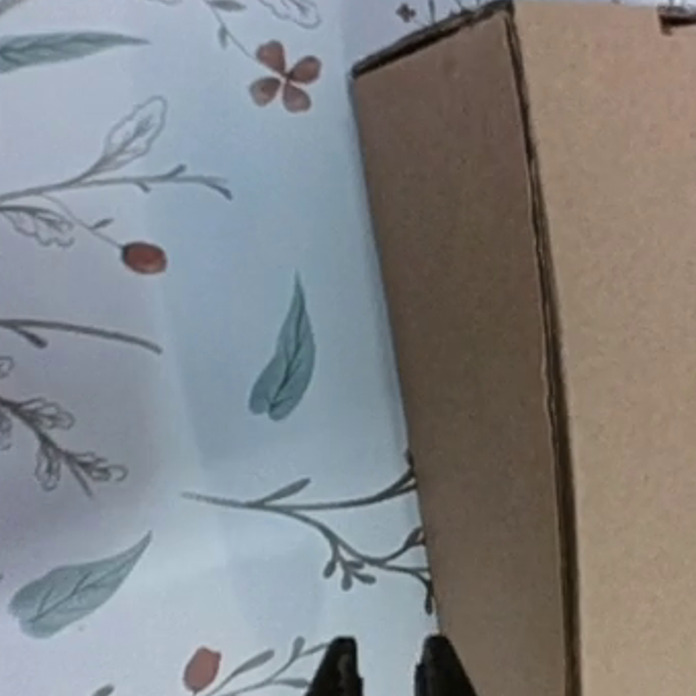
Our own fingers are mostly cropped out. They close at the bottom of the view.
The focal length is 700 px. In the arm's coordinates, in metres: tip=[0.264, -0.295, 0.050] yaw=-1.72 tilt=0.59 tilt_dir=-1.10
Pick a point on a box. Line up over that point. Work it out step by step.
Box: at (602, 179)
Where the gripper would land: (278, 545)
Offset right in the picture ≈ 0.031 m
Offset up in the picture ≈ 0.070 m
Picture right, in the arm's axes = (cos(yaw), sin(yaw)) = (cos(-1.72), sin(-1.72)) = (-0.149, -0.989)
Picture up, in the arm's axes = (-sin(yaw), cos(yaw)) = (0.989, -0.149)
Move = offset right × picture right + offset up × picture up = 0.031 × (-0.149, -0.989) + 0.070 × (0.989, -0.149) = (0.065, -0.041) m
New position = tip + move = (0.264, -0.295) + (0.065, -0.041) = (0.329, -0.336) m
Length of the move = √(0.065² + (-0.041)²) = 0.077 m
Lined up to begin with (within 0.02 m)? 0.077 ≥ 0.02, so no
